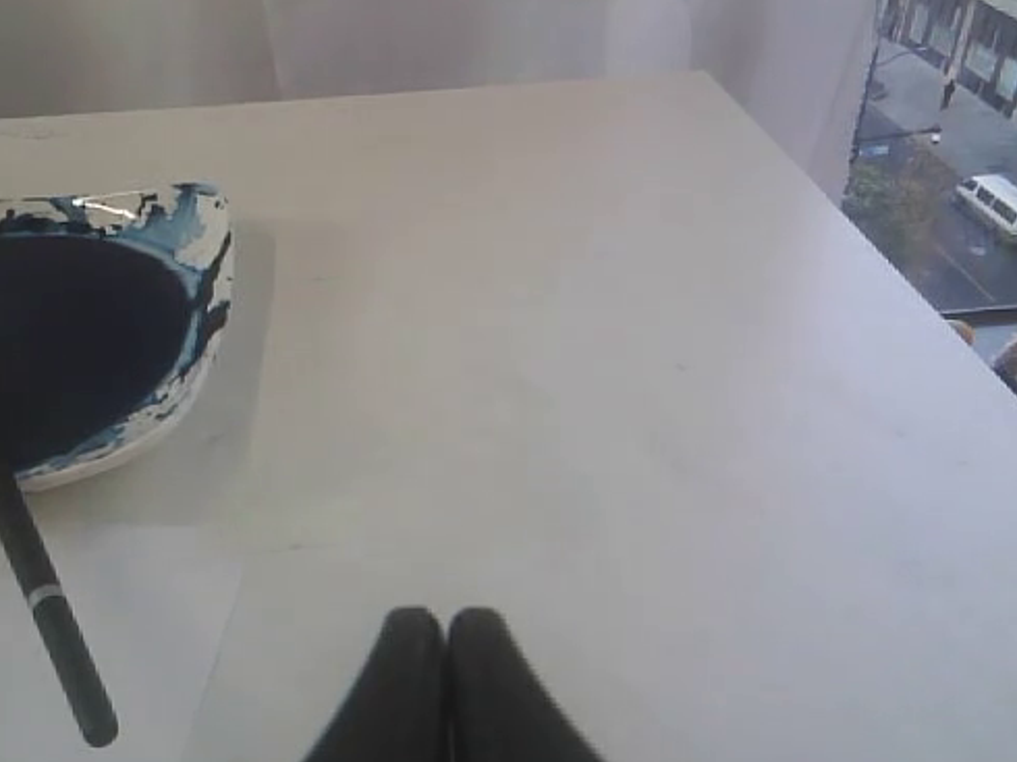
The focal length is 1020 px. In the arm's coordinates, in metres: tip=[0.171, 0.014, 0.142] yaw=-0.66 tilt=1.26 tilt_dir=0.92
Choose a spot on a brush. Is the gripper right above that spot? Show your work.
Brush: at (13, 524)
Where the gripper would land: below the image
Gap right in the image: about -0.131 m
Gap up in the image: about 0.157 m
Image right, in the arm's axes = (cos(yaw), sin(yaw)) = (cos(-0.66), sin(-0.66)) = (0.790, -0.613)
Image up, in the arm's axes = (-sin(yaw), cos(yaw)) = (0.613, 0.790)
Move = gap right * image right + gap up * image up = -0.131 * (0.790, -0.613) + 0.157 * (0.613, 0.790) = (-0.007, 0.204) m
Target = tip + move = (0.171, 0.014) + (-0.007, 0.204) = (0.164, 0.218) m
Length of the move = sqrt((-0.007)^2 + 0.204^2) = 0.204 m
Lined up (within 0.02 m)? 0.204 >= 0.02, so no
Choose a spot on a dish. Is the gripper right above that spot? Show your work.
Dish: at (210, 229)
Where the gripper would land: below the image
Gap right in the image: about -0.107 m
Gap up in the image: about 0.374 m
Image right, in the arm's axes = (cos(yaw), sin(yaw)) = (cos(-0.66), sin(-0.66)) = (0.790, -0.613)
Image up, in the arm's axes = (-sin(yaw), cos(yaw)) = (0.613, 0.790)
Move = gap right * image right + gap up * image up = -0.107 * (0.790, -0.613) + 0.374 * (0.613, 0.790) = (0.145, 0.361) m
Target = tip + move = (0.171, 0.014) + (0.145, 0.361) = (0.316, 0.375) m
Length of the move = sqrt(0.145^2 + 0.361^2) = 0.389 m
Lined up (within 0.02 m)? 0.389 >= 0.02, so no
